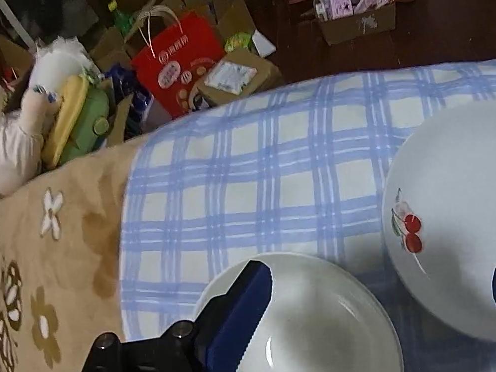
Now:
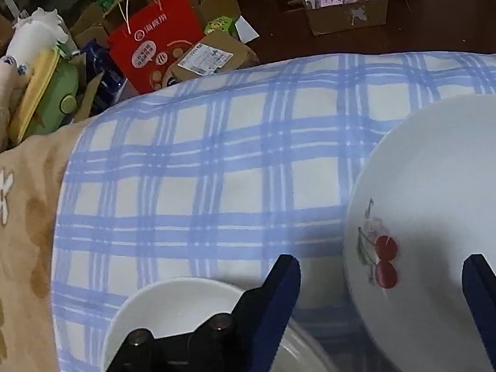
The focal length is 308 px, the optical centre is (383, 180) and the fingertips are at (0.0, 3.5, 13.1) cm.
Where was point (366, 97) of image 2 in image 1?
[389, 110]
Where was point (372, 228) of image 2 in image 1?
[401, 209]
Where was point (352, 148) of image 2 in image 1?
[381, 151]
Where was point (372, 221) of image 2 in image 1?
[401, 203]
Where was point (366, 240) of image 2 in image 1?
[397, 218]
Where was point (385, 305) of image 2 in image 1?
[417, 266]
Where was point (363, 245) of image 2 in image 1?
[396, 222]
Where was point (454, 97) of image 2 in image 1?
[458, 106]
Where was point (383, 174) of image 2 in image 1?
[407, 169]
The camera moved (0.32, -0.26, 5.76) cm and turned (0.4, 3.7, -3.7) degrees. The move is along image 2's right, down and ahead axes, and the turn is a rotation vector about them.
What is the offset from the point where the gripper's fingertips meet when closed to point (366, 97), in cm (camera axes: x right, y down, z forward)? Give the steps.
In image 1: (389, 110)
Lens distortion: small
Without the rotation = (389, 110) rotated by (-0.4, -3.7, 3.7) degrees = (374, 112)
Shift in y = 112 - 97 = 15 px
Pixels from centre = 112 - 180 = -68 px
Depth = (focal length * move down - pixels from centre * move ahead) / shift = (308 * (-0.26) - (-68) * 5.76) / 15 = (-80.08 - (-391.68)) / 15 = 311.6 / 15 = 20.8 cm
Right of the camera: about -1.1 cm
Down from the camera: about -5.8 cm
Offset = (right, down, depth) - fingertips = (-1.1, -5.8, 20.8) - (0.0, 3.5, 13.1) = (-1.1, -9.3, 7.7) cm
Between the fingers? no
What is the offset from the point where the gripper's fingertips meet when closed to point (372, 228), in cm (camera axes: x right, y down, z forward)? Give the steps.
In image 1: (401, 209)
Lens distortion: small
Without the rotation = (401, 209) rotated by (-0.4, -3.7, 3.7) degrees = (379, 212)
Shift in y = 212 - 228 = -16 px
Pixels from centre = 212 - 180 = 32 px
Depth = (focal length * move down - pixels from centre * move ahead) / shift = (308 * (-0.26) - 32 * 5.76) / (-16) = (-80.08 - 184.32) / (-16) = -264.4 / (-16) = 16.5 cm
Right of the camera = (x - centre x) * depth / focal length = (372 - 383) * 16.5 / 308 = -0.6 cm
Down from the camera = (y - centre y) * depth / focal length = (228 - 180) * 16.5 / 308 = 2.6 cm
Offset = (right, down, depth) - fingertips = (-0.6, 2.6, 16.5) - (0.0, 3.5, 13.1) = (-0.6, -0.9, 3.4) cm
Between the fingers? no
